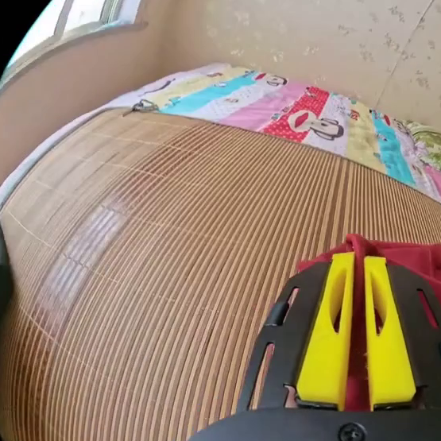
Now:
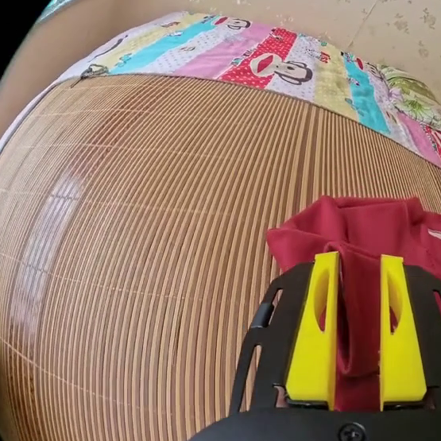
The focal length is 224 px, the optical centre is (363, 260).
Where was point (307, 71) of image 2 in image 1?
[339, 128]
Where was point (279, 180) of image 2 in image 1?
[312, 223]
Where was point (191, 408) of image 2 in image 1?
[206, 410]
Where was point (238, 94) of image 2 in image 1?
[278, 146]
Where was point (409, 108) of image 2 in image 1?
[434, 160]
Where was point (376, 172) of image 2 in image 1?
[401, 220]
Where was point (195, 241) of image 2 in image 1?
[235, 266]
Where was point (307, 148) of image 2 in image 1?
[339, 196]
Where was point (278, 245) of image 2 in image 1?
hidden
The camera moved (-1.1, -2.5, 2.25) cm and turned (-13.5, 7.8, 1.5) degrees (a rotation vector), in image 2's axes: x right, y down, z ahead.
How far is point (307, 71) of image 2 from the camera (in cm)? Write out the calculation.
Match in image 1: (339, 128)
Lens distortion: too large to triangulate
Depth by eye ≈ 58.1 cm
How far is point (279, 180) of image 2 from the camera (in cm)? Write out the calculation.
Match in image 1: (312, 223)
Lens distortion: too large to triangulate
Depth by eye ≈ 31.2 cm
